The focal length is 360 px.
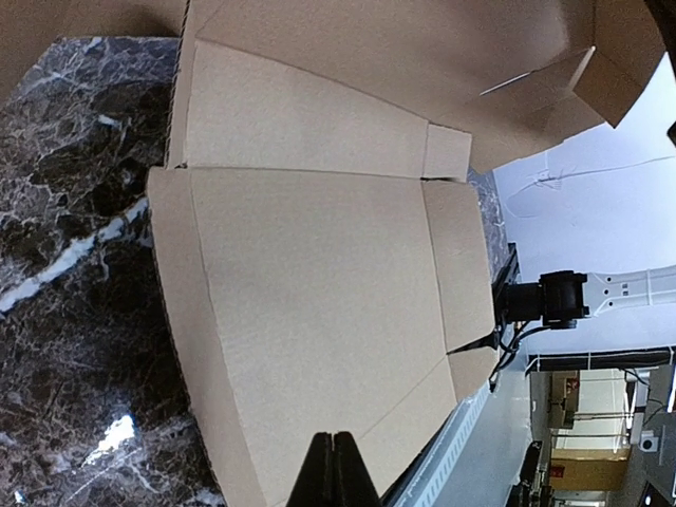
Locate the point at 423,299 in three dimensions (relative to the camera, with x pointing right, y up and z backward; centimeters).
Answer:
(8.4, -4.0, -31.5)

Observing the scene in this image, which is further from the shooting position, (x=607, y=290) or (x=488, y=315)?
(x=607, y=290)

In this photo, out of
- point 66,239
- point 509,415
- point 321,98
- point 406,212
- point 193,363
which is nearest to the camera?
point 66,239

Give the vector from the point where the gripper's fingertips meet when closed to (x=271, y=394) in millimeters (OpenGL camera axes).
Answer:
(-32, -18, -83)

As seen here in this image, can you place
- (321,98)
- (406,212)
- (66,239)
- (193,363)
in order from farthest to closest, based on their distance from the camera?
(406,212), (321,98), (193,363), (66,239)

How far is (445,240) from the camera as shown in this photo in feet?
1.123

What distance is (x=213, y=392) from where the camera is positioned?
0.149m

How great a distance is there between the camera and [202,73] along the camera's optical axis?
15.1 centimetres

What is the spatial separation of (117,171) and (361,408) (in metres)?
0.203

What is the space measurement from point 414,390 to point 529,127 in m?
0.294

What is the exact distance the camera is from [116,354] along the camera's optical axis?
12.0cm

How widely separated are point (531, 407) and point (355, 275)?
856mm

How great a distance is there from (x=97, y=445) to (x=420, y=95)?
30.3 cm

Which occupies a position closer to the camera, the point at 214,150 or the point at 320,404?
the point at 214,150

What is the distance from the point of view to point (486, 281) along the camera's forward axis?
1.125 feet

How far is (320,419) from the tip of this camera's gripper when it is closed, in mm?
117

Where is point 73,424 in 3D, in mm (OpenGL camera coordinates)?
(-94, -63, -101)

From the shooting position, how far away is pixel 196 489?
0.439 feet

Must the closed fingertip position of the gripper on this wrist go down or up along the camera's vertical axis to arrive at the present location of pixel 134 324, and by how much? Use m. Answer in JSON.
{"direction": "up", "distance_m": 0.026}

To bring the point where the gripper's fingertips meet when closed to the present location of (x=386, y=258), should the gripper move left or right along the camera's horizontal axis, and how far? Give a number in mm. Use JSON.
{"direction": "right", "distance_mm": 41}

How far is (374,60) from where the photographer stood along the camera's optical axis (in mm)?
207

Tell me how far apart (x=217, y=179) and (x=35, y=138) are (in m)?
0.086

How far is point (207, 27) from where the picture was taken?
0.466 feet

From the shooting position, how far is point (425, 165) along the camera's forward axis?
0.333 m

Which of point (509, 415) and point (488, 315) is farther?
point (509, 415)

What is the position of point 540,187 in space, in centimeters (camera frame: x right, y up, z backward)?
(43.5, 13.8, -65.1)

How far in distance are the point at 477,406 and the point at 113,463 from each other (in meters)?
0.464
